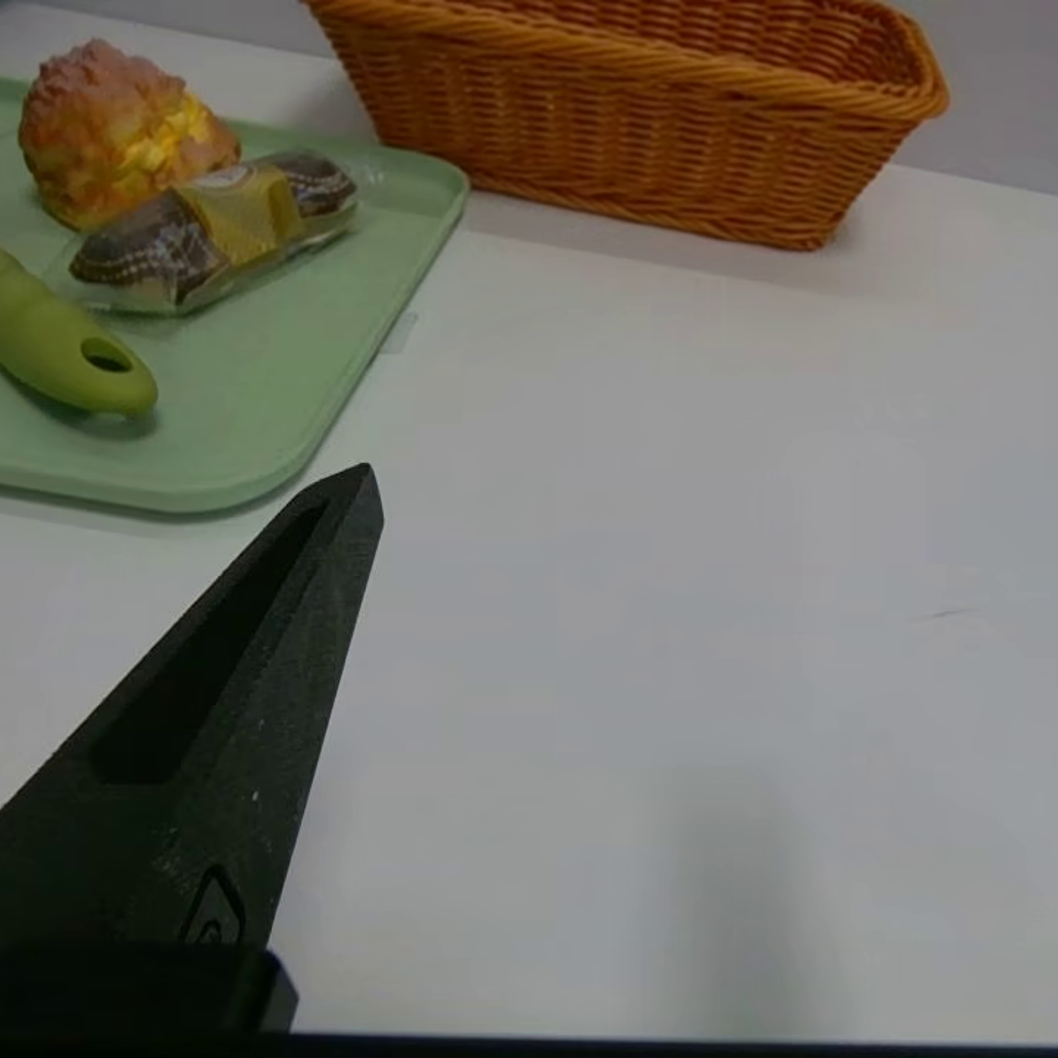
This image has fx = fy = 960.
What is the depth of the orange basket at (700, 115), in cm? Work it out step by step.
Actual size ≈ 24.8 cm
Opposite edges: (375, 124), (917, 124)
Apparent size = 917 − 375 = 542 px
Distance = focal length × actual size / apparent size = 960 × 24.8 / 542 = 43.9 cm
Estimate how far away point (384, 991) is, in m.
0.183
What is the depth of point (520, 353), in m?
0.362
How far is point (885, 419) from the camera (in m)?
0.366
